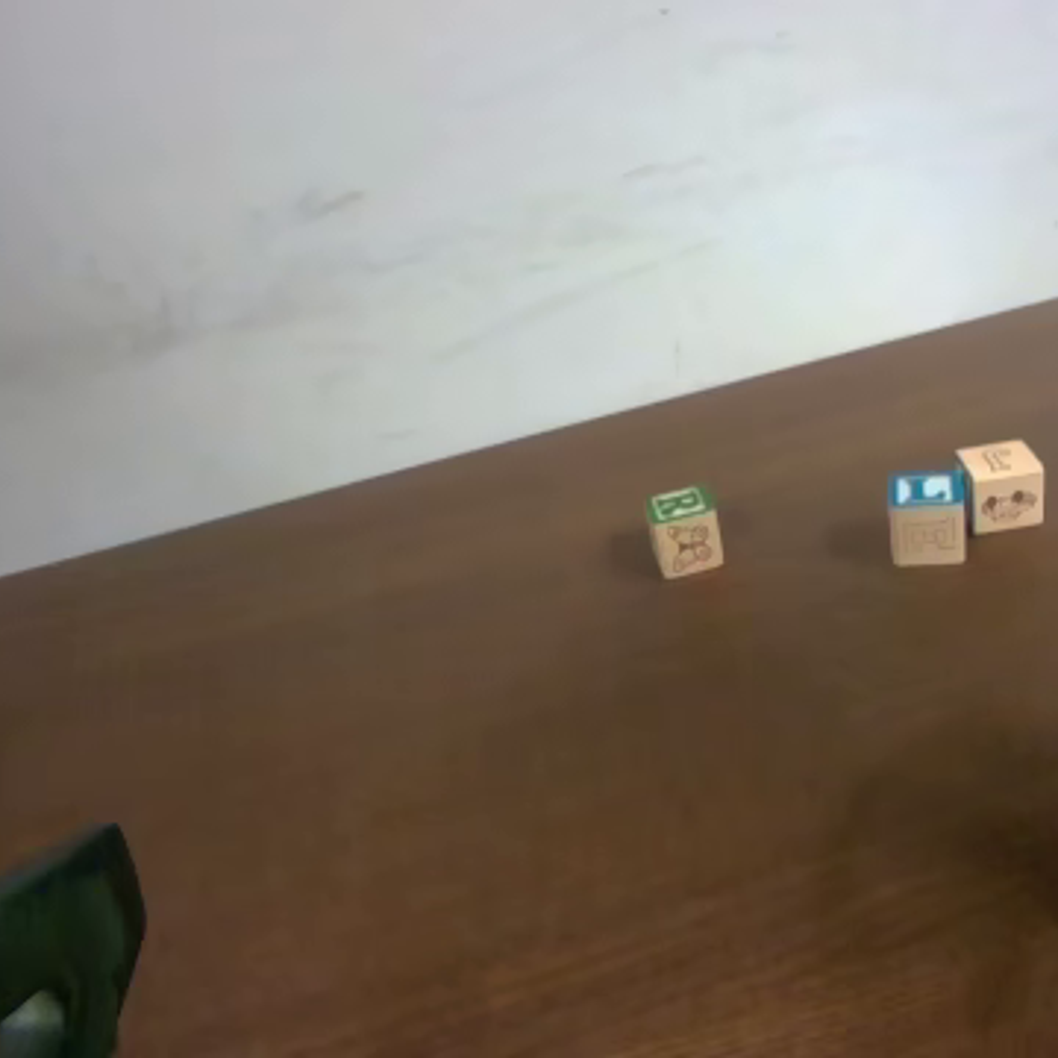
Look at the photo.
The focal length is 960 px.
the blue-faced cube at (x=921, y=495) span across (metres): 0.032
